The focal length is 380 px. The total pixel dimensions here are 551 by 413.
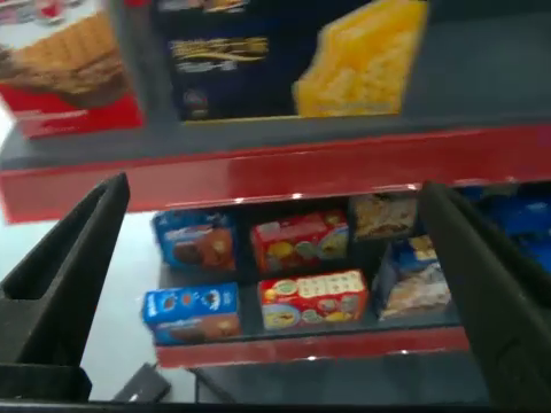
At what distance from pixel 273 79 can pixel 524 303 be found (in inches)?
7.94

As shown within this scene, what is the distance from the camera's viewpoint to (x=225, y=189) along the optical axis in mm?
270

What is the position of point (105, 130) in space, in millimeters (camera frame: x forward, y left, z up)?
(273, 128, 57)

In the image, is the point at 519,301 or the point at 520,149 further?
the point at 520,149

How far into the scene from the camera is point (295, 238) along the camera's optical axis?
60.2 cm

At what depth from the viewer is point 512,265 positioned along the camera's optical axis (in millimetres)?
93

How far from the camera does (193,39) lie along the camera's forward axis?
0.223 metres

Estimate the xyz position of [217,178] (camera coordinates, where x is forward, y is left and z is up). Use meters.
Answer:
(0.266, 0.042, 0.020)

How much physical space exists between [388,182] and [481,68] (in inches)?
5.15

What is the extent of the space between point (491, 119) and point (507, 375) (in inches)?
9.27

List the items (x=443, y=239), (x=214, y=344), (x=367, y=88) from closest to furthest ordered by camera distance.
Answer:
(x=443, y=239) → (x=367, y=88) → (x=214, y=344)

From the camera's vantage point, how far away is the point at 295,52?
0.763 ft

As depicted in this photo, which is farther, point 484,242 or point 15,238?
point 15,238

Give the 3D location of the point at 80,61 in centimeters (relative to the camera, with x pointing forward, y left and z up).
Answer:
(23.0, 12.4, 9.3)

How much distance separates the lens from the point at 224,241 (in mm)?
623

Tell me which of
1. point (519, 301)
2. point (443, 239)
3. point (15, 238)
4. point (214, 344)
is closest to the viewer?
point (519, 301)

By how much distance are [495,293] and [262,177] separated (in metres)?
0.192

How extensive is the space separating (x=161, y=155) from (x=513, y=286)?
8.89 inches

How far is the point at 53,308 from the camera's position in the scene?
7.5 cm

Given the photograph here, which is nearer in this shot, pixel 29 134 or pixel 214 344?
pixel 29 134

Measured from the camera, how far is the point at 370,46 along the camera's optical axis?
233 mm

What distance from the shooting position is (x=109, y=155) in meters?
0.262

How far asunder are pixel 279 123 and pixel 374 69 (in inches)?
2.81
